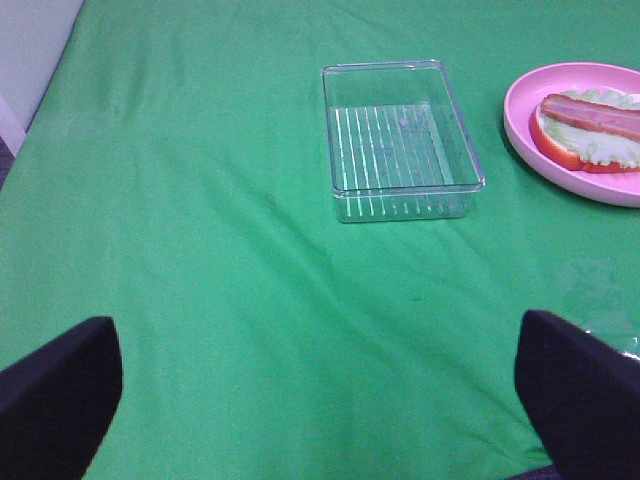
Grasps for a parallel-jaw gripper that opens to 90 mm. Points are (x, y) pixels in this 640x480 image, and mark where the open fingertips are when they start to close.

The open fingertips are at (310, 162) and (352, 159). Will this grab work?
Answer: Yes

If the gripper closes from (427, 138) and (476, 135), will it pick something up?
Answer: Yes

